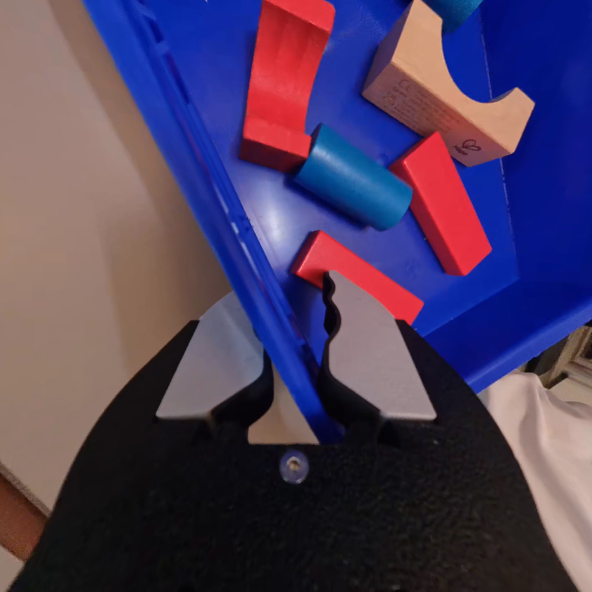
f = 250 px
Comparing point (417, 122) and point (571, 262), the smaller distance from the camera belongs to point (417, 122).
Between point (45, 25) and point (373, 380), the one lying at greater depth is point (45, 25).
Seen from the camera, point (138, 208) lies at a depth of 14.7 cm.
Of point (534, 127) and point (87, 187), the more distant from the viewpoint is point (534, 127).
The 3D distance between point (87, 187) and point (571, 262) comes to 30.6 cm.
